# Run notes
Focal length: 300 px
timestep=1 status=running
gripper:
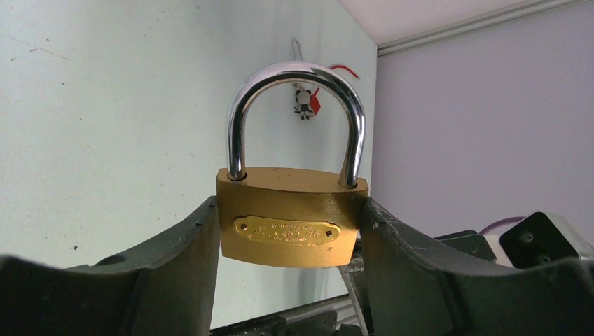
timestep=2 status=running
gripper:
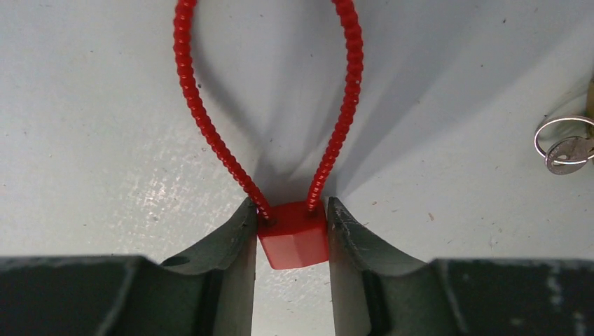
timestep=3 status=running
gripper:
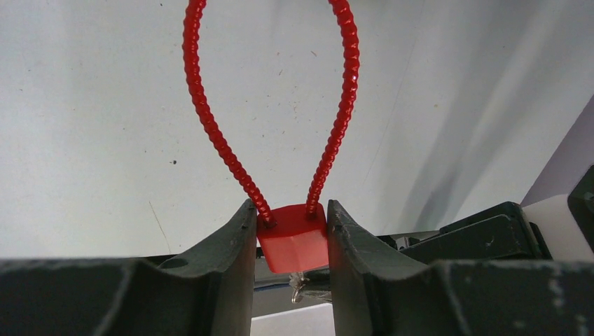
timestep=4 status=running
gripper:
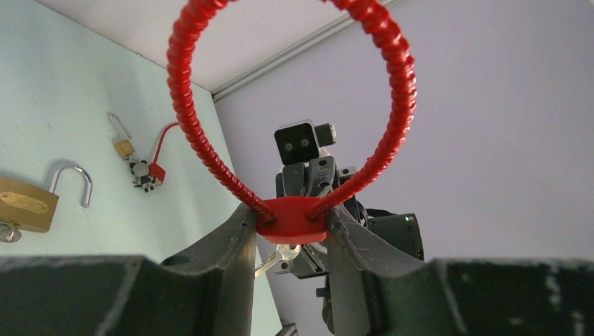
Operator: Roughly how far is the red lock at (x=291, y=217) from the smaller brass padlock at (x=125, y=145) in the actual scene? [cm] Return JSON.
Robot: {"result_cm": 49.9}
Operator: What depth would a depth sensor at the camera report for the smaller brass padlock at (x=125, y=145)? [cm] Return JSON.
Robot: {"result_cm": 52.5}
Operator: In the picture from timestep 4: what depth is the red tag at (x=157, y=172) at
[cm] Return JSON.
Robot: {"result_cm": 56.3}
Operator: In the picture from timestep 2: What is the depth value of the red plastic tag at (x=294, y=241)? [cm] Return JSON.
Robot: {"result_cm": 13.9}
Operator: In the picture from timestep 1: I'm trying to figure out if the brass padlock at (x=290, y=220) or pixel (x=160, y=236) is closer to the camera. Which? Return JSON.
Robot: {"result": "pixel (x=160, y=236)"}
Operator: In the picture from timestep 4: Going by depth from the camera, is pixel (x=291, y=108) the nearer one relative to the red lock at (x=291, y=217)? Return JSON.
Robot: {"result": false}
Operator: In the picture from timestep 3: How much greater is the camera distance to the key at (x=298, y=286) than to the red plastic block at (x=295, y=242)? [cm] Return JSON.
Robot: {"result_cm": 4.0}
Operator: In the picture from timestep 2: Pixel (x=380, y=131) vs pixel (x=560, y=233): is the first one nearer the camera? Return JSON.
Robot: {"result": true}
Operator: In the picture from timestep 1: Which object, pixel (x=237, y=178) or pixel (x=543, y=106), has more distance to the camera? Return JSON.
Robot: {"result": "pixel (x=543, y=106)"}
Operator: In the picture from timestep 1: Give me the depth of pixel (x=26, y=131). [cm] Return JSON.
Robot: {"result_cm": 28.0}
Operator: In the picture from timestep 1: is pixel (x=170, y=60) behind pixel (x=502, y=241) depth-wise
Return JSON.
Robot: {"result": true}
